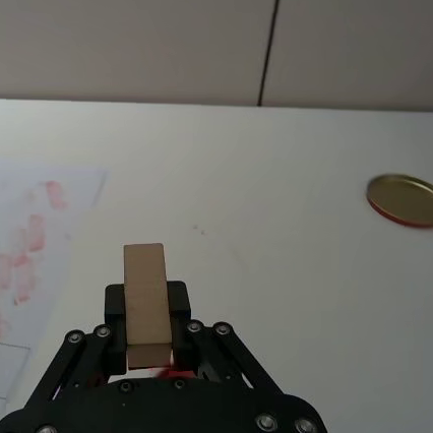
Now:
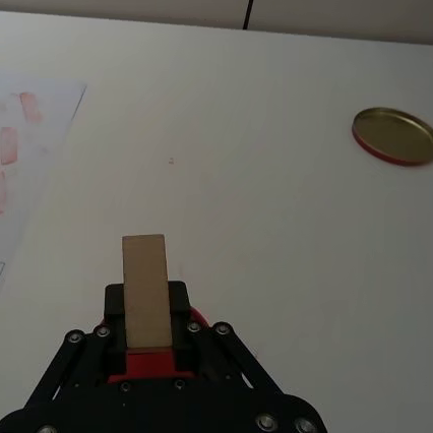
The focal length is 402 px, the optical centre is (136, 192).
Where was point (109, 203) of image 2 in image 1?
hidden
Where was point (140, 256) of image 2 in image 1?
moved
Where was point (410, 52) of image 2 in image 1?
[415, 119]
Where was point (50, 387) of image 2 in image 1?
on the gripper
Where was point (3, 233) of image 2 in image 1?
[29, 316]
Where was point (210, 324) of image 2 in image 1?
hidden
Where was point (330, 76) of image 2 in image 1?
[338, 148]
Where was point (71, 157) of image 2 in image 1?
[93, 239]
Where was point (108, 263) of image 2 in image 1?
hidden
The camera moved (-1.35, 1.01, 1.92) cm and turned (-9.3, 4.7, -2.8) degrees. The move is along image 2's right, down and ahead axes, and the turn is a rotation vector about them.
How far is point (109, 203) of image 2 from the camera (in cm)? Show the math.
Match in image 1: hidden, so can't triangulate
Depth by eye ≈ 28.0 cm
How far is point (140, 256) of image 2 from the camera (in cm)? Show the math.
Match in image 1: it moved, so can't triangulate
Depth by eye ≈ 16.9 cm
